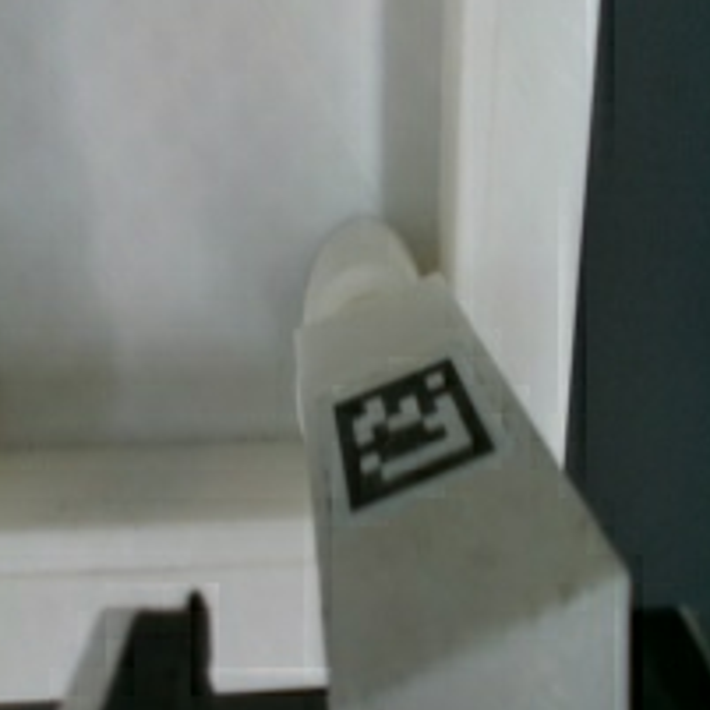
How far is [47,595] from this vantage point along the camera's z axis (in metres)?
0.13

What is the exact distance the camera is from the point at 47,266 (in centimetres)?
14.7

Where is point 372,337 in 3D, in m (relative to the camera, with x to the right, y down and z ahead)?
(0.003, -0.002, 0.104)

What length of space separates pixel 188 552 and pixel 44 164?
66 millimetres

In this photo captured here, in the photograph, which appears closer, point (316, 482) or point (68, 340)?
point (316, 482)

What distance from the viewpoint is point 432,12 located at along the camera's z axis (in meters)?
0.14

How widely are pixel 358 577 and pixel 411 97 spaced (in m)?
0.09

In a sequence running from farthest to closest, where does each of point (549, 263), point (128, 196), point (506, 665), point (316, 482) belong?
point (128, 196) → point (549, 263) → point (316, 482) → point (506, 665)

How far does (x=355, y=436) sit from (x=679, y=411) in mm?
120

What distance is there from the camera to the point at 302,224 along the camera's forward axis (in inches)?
5.76

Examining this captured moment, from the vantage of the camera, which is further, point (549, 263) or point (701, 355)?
point (701, 355)

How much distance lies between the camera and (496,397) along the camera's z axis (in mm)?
84

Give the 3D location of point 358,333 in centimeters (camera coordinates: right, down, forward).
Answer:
(0.1, -0.2, 10.5)

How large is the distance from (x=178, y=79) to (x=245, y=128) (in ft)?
0.06

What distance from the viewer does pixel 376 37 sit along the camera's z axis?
13.7cm

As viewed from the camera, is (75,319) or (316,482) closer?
(316,482)

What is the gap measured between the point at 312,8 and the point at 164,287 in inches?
2.22

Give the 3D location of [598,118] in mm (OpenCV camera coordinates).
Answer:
(63, -34, 143)

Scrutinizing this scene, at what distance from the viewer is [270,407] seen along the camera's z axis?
0.16m

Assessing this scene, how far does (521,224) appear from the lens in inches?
4.74

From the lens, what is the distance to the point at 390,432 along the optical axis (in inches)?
3.32

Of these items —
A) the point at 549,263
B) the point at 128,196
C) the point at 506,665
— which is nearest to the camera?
the point at 506,665

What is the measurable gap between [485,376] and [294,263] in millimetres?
72
